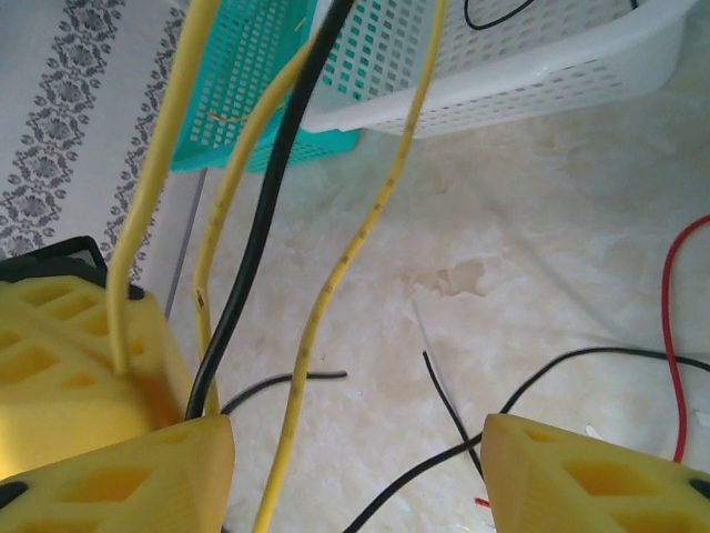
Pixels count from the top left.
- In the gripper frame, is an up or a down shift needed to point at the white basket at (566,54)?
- Shift up.
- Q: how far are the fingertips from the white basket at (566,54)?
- Estimated at 18.1cm.
